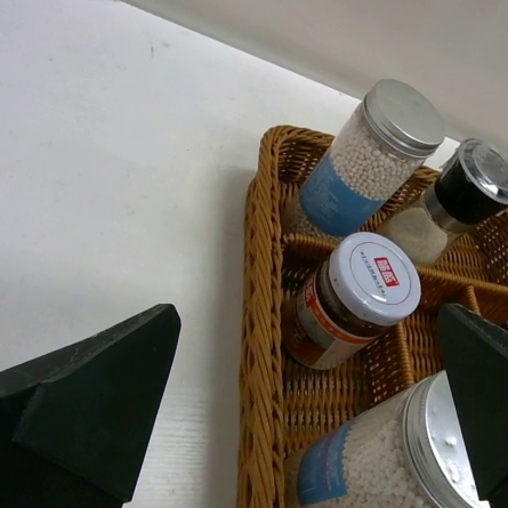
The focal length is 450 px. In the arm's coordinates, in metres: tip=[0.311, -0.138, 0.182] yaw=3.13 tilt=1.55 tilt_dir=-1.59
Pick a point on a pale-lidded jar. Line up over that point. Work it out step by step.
Pale-lidded jar: at (357, 299)
Going straight down, the gripper lands at: (183, 447)
Offset right in the picture ≈ 0.063 m
Offset up in the picture ≈ 0.064 m
Picture right, in the arm's axes = (cos(yaw), sin(yaw)) = (cos(3.13), sin(3.13)) = (-1.000, 0.012)
Picture up, in the arm's axes = (-sin(yaw), cos(yaw)) = (-0.012, -1.000)
Move = offset right × picture right + offset up × picture up = 0.063 × (-1.000, 0.012) + 0.064 × (-0.012, -1.000) = (-0.064, -0.063) m
Target = tip + move = (0.311, -0.138) + (-0.064, -0.063) = (0.247, -0.201) m
Length of the move = √((-0.064)² + (-0.063)²) = 0.090 m
Lined up before moving (within 0.02 m)? 0.090 ≥ 0.02, so no
